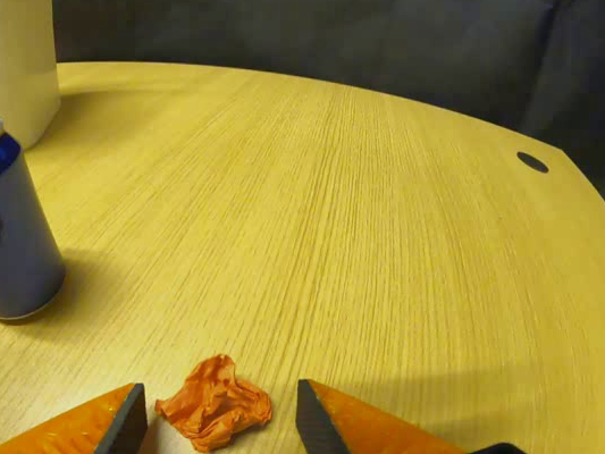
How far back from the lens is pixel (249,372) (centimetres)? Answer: 15.4 centimetres
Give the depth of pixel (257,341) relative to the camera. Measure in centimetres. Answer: 16.9 centimetres
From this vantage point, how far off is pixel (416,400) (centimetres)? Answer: 15.7 centimetres
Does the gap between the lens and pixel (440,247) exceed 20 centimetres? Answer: Yes
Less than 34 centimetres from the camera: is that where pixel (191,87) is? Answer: No
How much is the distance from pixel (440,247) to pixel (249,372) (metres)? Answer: 0.171 metres
